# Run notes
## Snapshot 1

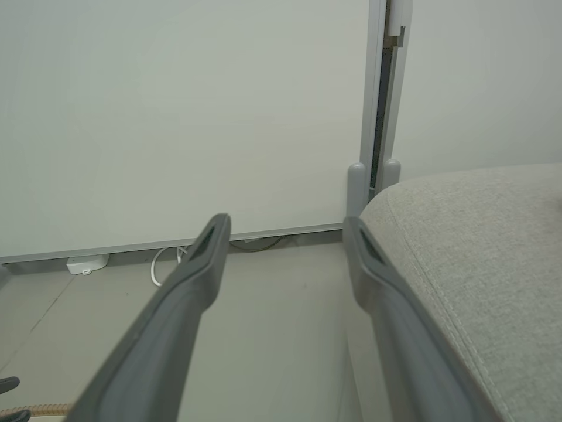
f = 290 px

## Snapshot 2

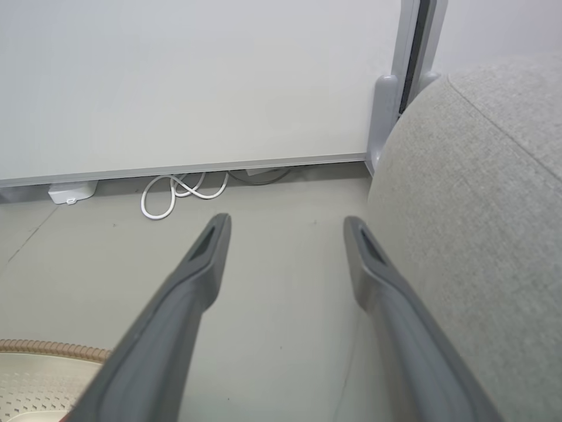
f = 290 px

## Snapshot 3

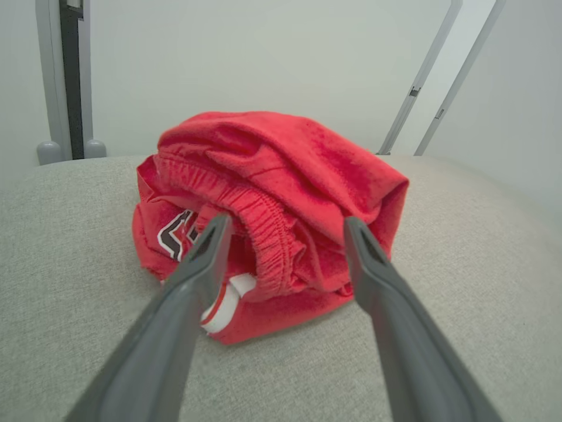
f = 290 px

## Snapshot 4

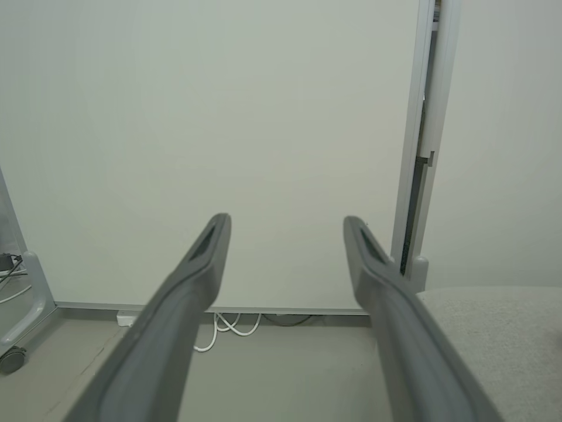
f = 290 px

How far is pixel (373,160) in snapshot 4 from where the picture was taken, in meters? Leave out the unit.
0.62
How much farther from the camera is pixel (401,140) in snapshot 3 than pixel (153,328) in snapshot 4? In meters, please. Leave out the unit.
1.13
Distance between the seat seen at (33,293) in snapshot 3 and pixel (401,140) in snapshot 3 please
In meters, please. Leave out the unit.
1.25
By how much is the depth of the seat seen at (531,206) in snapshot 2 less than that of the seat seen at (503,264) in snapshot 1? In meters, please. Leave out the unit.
0.08
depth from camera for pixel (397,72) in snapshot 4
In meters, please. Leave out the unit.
0.55
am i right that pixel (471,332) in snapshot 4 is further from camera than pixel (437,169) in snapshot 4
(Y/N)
N.
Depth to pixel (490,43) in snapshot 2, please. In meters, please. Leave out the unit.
0.47
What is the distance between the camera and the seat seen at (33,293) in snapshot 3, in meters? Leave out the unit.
0.20
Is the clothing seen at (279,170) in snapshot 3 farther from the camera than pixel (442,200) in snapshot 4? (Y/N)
N.
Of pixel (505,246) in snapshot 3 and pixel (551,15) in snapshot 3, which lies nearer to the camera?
pixel (505,246) in snapshot 3
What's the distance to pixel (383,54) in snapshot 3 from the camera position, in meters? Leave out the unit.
0.89
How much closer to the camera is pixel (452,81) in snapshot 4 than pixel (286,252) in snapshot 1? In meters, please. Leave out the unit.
0.22
